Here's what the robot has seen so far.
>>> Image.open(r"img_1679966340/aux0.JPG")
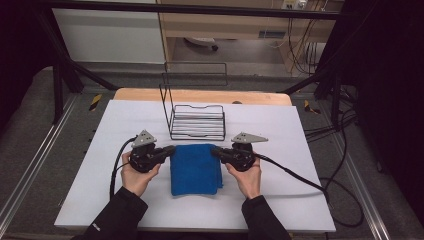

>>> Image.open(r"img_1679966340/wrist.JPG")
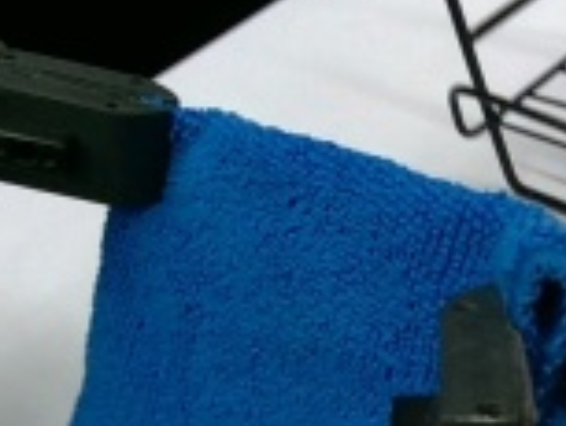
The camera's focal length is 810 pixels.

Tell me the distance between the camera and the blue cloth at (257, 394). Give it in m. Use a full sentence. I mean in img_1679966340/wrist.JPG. The estimated depth of the blue cloth at (257, 394) from the camera is 0.16 metres.
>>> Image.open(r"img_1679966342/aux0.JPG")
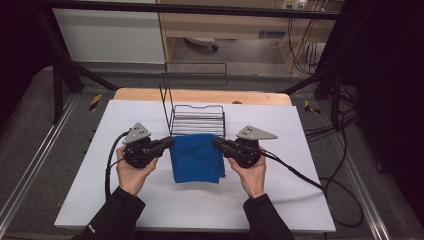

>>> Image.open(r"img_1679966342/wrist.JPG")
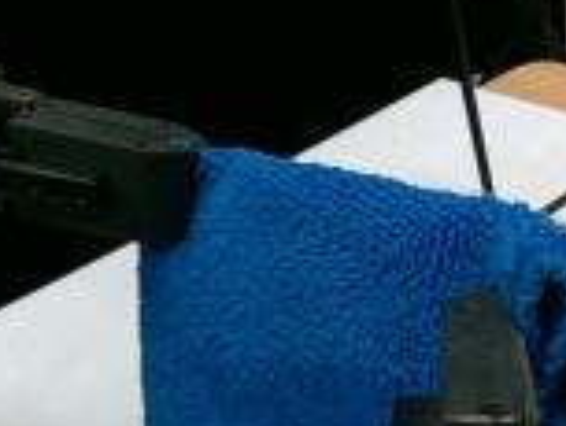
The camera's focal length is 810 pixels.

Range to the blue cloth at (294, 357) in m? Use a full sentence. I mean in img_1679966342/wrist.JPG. The distance between the lens and the blue cloth at (294, 357) is 0.16 metres.
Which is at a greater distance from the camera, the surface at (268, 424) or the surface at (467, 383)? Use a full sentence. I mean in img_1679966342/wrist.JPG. Of the surface at (268, 424) and the surface at (467, 383), the one with the larger depth is the surface at (268, 424).
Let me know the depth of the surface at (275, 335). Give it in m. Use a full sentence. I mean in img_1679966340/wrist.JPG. From the lens, the surface at (275, 335) is about 0.16 metres away.
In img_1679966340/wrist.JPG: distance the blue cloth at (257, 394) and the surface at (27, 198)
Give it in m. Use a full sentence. From the blue cloth at (257, 394) to the surface at (27, 198) it is 0.34 metres.
